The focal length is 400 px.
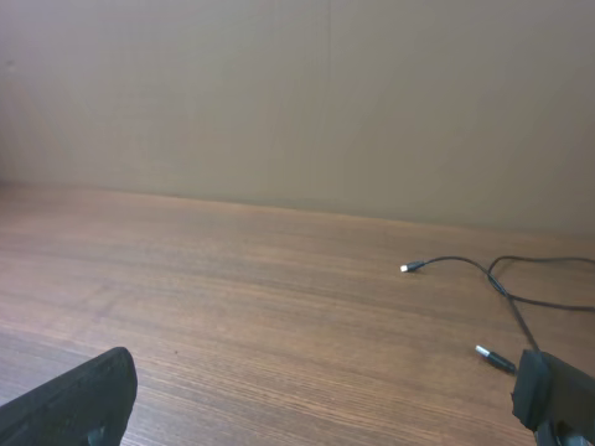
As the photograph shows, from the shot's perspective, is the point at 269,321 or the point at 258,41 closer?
the point at 269,321

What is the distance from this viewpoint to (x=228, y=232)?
2.052 feet

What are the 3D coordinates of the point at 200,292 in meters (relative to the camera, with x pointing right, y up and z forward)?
(-0.111, -0.081, 0.479)

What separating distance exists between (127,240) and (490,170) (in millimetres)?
544

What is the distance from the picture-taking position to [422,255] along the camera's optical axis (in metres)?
0.521

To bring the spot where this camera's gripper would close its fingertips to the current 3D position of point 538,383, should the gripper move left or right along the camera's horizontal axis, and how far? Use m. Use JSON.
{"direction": "right", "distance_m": 0.045}

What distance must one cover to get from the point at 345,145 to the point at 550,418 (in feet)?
1.875

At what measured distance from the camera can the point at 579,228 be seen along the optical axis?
54.1 centimetres

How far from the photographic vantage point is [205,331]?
41.3cm

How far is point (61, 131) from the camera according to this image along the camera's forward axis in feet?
2.770

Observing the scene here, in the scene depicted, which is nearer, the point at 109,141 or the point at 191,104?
the point at 191,104

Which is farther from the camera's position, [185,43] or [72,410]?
[185,43]

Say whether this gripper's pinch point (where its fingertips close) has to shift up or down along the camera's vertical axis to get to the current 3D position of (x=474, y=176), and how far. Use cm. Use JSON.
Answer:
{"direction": "up", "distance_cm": 10.3}

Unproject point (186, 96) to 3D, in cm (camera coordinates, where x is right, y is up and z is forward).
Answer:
(-18.6, 21.6, 70.0)

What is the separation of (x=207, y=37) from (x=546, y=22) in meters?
0.481

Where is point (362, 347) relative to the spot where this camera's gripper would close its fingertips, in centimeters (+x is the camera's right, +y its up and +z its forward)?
(5.4, -8.2, 27.9)

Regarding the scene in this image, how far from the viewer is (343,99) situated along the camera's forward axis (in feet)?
1.965

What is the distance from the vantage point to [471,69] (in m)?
0.516

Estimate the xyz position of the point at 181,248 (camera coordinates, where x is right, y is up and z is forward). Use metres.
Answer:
(-0.163, -0.036, 0.587)

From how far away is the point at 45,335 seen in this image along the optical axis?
0.428 m

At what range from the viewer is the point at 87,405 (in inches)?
3.14

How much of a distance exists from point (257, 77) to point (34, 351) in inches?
18.20

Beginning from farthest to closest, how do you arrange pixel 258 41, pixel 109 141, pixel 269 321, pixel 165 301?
1. pixel 109 141
2. pixel 258 41
3. pixel 165 301
4. pixel 269 321

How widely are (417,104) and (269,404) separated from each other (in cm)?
43.9

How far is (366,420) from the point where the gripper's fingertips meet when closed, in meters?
0.241

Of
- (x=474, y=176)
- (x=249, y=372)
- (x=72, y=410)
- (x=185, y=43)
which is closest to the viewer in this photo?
(x=72, y=410)

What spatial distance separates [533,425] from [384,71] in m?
0.546
